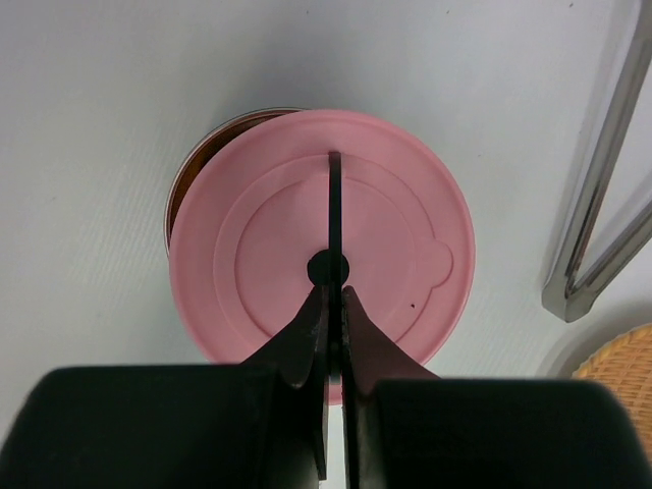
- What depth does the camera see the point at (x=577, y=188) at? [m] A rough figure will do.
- 0.28 m
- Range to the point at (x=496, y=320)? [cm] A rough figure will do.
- 30 cm
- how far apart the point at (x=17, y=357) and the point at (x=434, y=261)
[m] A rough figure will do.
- 0.27 m
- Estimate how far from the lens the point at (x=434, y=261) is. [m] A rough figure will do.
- 0.18 m
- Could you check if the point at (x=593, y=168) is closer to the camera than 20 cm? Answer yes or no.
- No
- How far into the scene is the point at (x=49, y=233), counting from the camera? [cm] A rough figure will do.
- 24 cm
